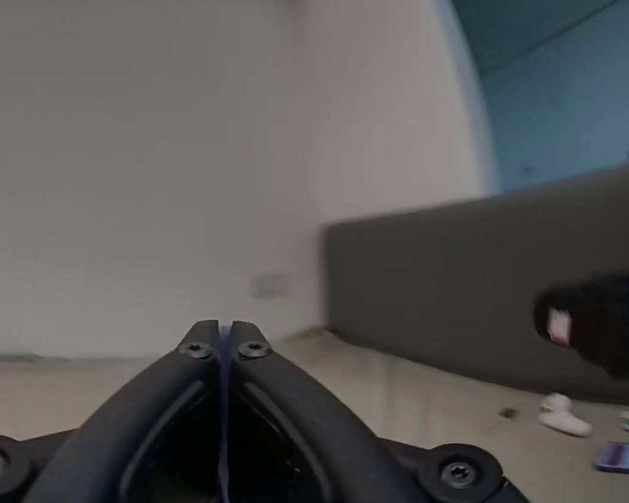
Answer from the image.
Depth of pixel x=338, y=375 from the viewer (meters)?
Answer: 1.08m
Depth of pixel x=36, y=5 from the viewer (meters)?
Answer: 0.89m
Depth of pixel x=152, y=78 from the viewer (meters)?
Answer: 1.21m
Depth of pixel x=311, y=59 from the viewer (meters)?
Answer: 1.57m
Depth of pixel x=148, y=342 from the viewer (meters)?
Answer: 1.24m
